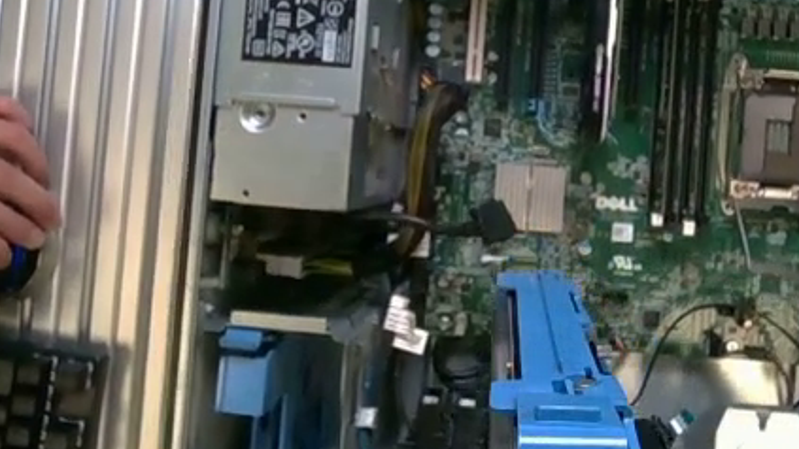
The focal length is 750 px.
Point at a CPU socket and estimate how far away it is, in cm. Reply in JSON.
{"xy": [779, 131], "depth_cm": 47.7}
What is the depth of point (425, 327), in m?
0.480
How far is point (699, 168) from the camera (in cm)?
47.3
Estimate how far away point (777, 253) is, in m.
0.477
